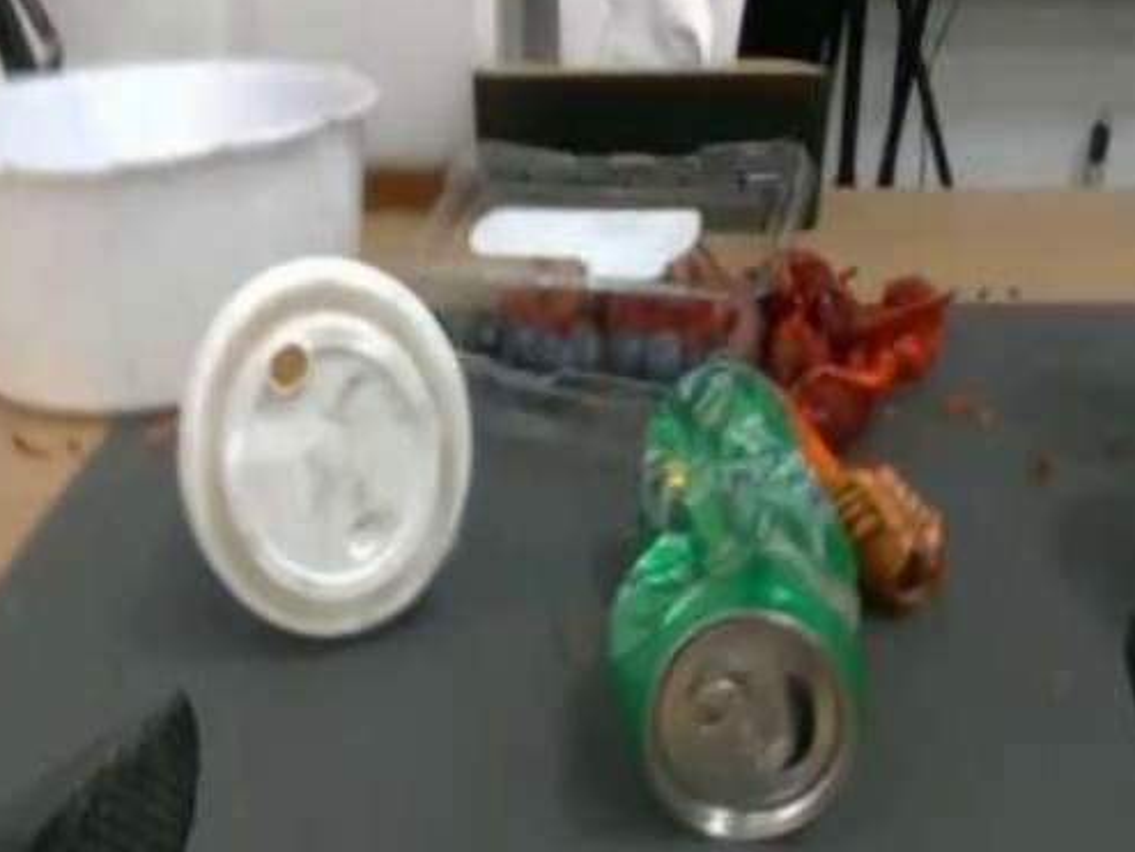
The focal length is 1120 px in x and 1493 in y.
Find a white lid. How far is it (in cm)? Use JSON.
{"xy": [329, 409], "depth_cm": 34.4}
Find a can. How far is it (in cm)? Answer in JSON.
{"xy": [736, 616], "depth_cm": 27.2}
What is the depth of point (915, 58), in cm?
205.2
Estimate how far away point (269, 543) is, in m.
0.346
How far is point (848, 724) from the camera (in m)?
0.280
